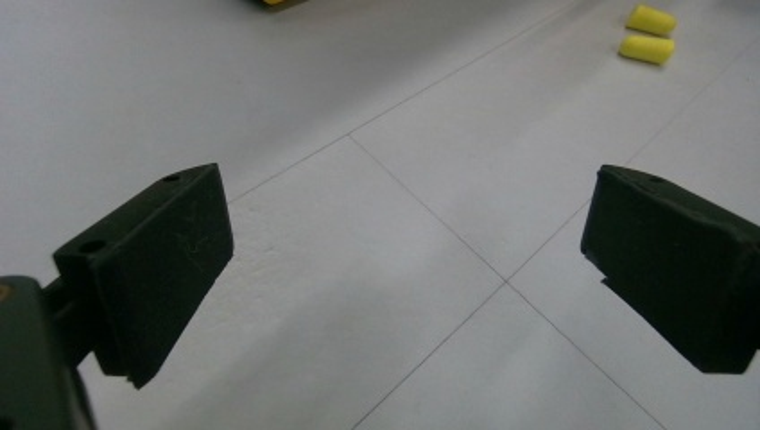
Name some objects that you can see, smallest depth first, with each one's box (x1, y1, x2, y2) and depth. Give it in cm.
- yellow foam earplug: [618, 36, 676, 64], 20.7 cm
- yellow foam earplug: [626, 4, 678, 36], 22.3 cm

